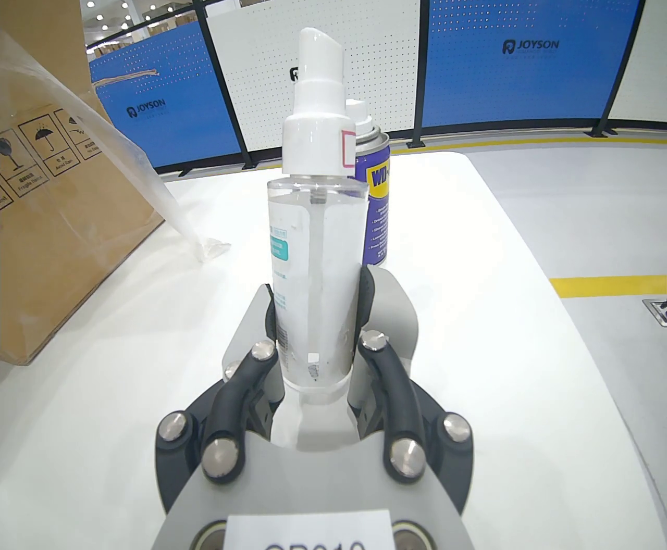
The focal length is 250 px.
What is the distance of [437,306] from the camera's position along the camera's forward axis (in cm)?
17.3

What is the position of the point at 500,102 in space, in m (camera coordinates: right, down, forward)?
(1.331, -1.315, 1.793)

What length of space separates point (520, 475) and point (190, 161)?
111.55 inches

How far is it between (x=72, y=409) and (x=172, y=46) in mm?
2479

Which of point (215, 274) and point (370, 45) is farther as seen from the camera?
point (370, 45)

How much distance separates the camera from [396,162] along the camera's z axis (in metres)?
0.360

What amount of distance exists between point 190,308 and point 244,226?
0.398ft

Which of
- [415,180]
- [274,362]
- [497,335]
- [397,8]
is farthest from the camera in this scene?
[397,8]

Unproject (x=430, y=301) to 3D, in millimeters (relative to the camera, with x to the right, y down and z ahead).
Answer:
(73, 20, 176)

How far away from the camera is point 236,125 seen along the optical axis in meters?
2.095

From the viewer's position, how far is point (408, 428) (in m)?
0.061

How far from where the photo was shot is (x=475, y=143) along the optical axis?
5.834 feet

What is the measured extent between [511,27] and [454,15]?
0.395 m

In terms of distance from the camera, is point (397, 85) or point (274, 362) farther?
point (397, 85)

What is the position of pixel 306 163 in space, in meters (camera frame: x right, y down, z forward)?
(-0.007, -0.037, 0.084)

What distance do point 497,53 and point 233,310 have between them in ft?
8.045

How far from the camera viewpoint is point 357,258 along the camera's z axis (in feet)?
0.318

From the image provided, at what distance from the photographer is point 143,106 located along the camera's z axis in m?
1.929

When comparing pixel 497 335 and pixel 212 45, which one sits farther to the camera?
pixel 212 45

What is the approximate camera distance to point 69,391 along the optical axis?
6.65 inches

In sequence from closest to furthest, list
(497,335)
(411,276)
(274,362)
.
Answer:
(274,362)
(497,335)
(411,276)

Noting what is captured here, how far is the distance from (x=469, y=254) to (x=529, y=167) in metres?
1.805

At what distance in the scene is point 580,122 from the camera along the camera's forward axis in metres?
1.769
